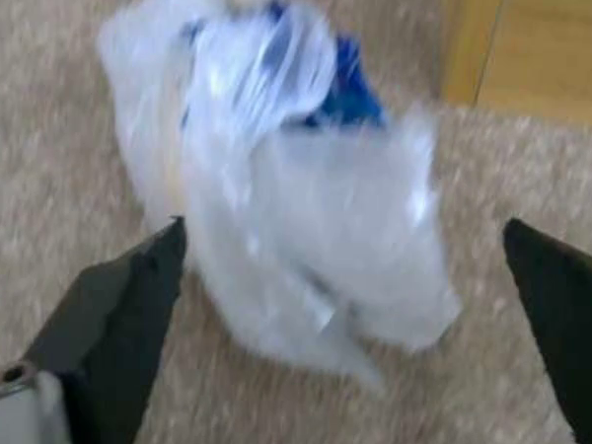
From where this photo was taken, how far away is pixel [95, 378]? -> 3.1 inches
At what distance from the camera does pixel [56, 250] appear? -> 7.6 inches
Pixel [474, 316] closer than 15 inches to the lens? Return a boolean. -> true
